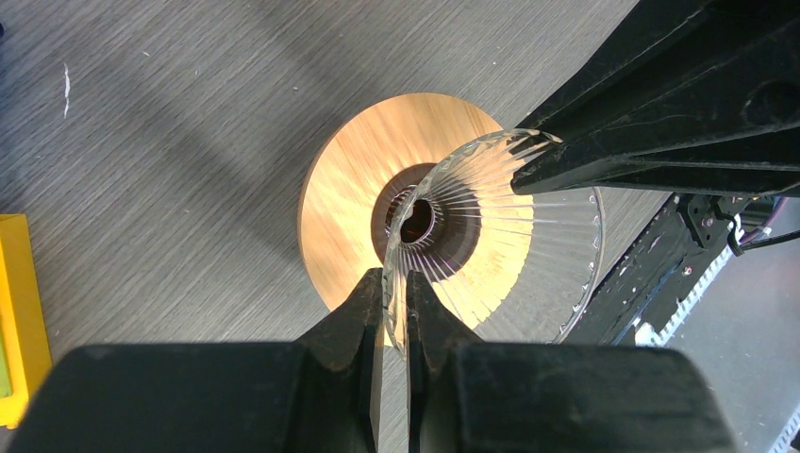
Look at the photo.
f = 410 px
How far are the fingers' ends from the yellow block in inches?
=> 7.3 in.
